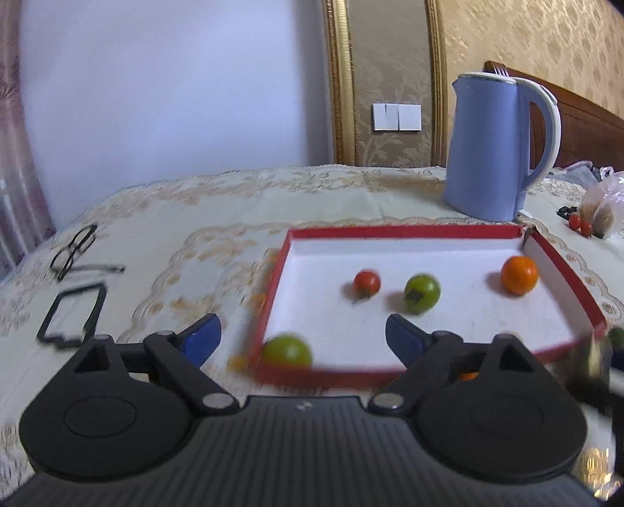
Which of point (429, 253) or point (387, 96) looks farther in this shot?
point (387, 96)

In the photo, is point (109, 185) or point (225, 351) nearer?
point (225, 351)

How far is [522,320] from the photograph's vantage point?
213 millimetres

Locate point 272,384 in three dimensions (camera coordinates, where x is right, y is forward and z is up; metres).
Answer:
(-0.022, 0.191, -0.099)

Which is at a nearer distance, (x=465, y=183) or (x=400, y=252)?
(x=400, y=252)

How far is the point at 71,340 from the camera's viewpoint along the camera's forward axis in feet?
0.726

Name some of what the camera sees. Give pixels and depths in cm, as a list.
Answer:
- blue kettle (494, 144): 34.1 cm
- green fruit (288, 351): 18.9 cm
- red-rimmed white tray (402, 231): 32.1 cm
- small red tomato (367, 282): 25.9 cm
- green tomato (422, 294): 23.0 cm

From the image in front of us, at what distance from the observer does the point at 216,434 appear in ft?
0.161

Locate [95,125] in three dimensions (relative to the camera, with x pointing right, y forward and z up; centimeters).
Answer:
(-76.1, 79.6, 44.2)

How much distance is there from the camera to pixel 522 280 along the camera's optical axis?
228 millimetres

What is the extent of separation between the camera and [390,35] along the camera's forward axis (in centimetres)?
71.1

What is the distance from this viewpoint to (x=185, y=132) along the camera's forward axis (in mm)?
874

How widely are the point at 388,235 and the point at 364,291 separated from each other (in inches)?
3.70

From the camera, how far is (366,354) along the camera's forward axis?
0.214m

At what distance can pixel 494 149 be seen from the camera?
34.4cm

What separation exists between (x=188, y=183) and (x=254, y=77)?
441 millimetres

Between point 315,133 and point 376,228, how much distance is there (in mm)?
706

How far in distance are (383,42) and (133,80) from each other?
83.5 centimetres
